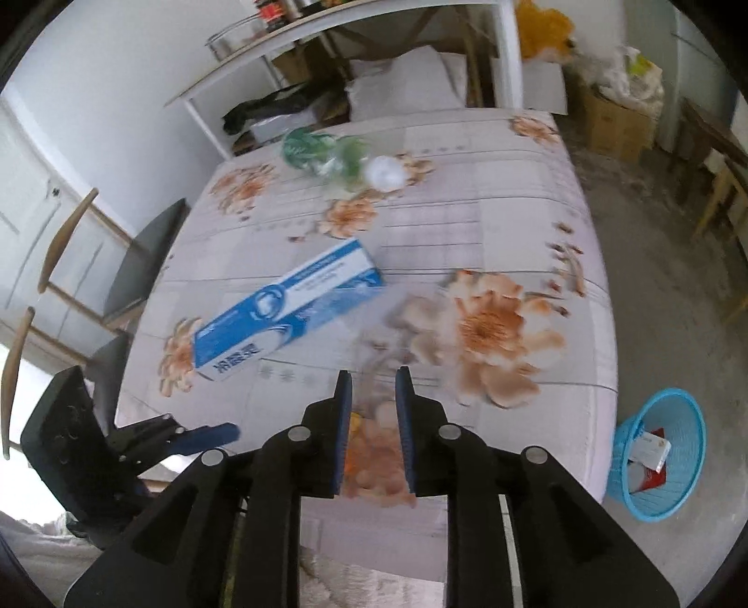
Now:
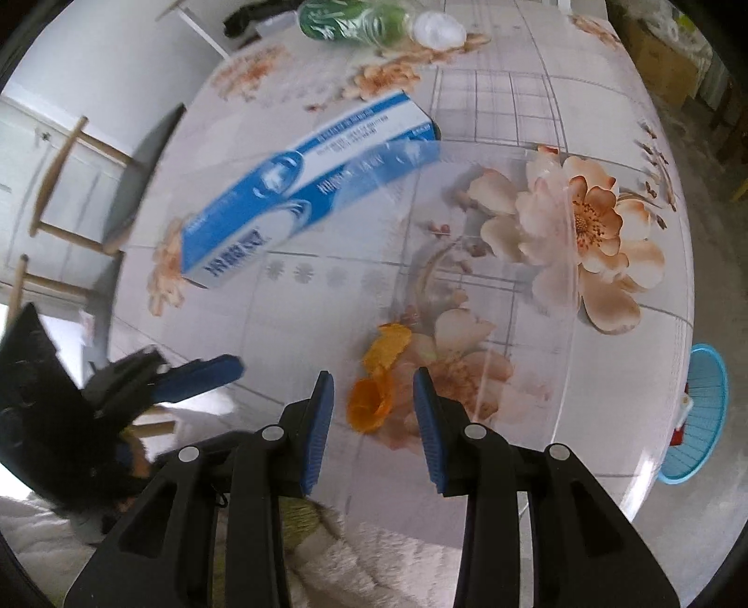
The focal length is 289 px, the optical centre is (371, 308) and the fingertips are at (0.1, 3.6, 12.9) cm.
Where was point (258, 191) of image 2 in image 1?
[254, 315]
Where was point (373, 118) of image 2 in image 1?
[335, 263]
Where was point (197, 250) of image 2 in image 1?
[207, 352]
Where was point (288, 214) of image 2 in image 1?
[276, 333]
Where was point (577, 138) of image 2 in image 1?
[493, 256]
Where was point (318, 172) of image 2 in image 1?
[296, 305]
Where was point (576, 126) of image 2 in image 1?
[494, 245]
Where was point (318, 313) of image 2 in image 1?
[297, 404]
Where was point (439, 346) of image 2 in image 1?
[381, 426]
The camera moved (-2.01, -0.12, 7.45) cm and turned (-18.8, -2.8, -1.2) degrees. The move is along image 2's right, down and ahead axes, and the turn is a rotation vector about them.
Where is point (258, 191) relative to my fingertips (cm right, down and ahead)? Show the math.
In image 1: (254, 315)
Lens distortion: too large to triangulate
Estimated depth ≈ 16.9 cm
Right of the camera ≈ -7.4 cm
Down from the camera ≈ -7.7 cm
From the fingertips = (right, down, depth) − fingertips = (-7.4, -7.7, 16.9) − (0.1, 3.6, 12.9) = (-7.5, -11.3, 4.0) cm
Between the fingers? no
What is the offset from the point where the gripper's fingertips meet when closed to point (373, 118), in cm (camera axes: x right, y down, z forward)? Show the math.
In image 1: (335, 263)
Lens distortion: too large to triangulate
Estimated depth ≈ 14.9 cm
Right of the camera ≈ 0.2 cm
Down from the camera ≈ -11.7 cm
From the fingertips = (right, down, depth) − fingertips = (0.2, -11.7, 14.9) − (0.1, 3.6, 12.9) = (0.1, -15.3, 2.0) cm
Between the fingers? no
